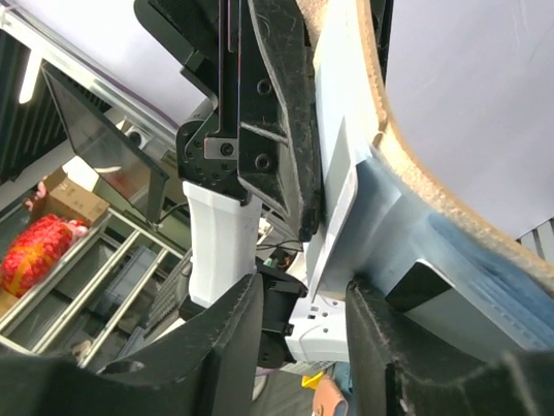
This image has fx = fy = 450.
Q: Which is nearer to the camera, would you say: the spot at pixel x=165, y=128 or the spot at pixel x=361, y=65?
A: spot at pixel x=361, y=65
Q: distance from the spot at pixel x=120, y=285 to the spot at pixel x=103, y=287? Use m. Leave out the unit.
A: 0.13
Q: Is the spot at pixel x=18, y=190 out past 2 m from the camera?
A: Yes
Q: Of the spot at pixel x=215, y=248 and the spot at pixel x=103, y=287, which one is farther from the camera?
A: spot at pixel x=103, y=287
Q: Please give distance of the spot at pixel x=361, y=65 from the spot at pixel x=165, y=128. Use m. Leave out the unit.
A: 0.66
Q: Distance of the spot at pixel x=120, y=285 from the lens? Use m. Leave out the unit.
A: 4.02
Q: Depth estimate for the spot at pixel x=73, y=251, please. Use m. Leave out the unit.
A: 3.84
